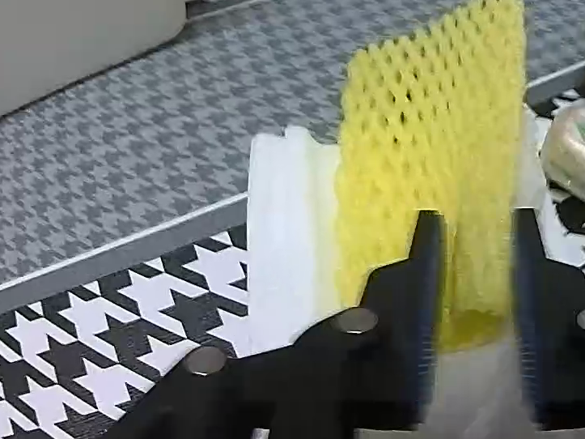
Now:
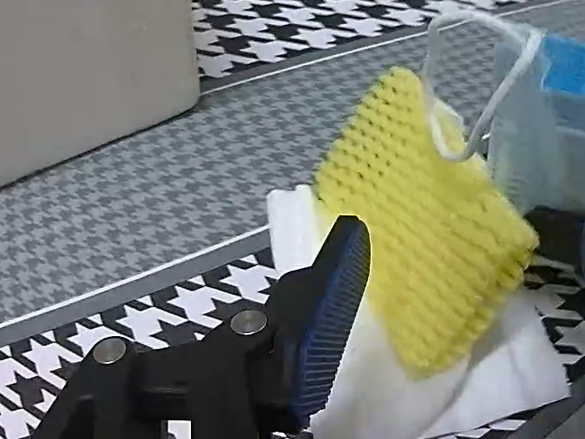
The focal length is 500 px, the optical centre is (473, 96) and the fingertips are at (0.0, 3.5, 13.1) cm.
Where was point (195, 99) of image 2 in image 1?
[180, 26]
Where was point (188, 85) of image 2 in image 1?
[173, 13]
